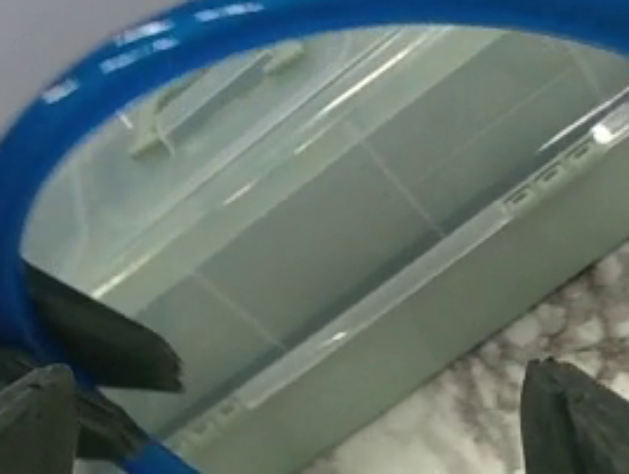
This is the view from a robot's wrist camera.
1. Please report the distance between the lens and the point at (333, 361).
53.0 centimetres
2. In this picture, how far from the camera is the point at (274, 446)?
57.7 centimetres
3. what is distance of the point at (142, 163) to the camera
53.3 centimetres
